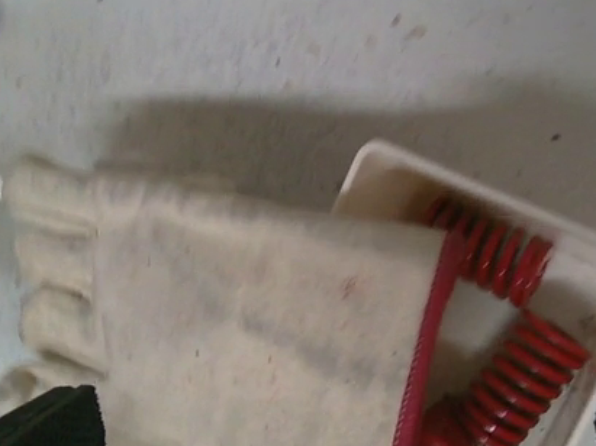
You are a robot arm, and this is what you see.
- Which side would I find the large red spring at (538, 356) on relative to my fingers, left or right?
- right
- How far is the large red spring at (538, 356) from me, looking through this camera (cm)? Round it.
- 22 cm
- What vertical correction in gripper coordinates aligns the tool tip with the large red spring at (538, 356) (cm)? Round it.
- 8 cm down
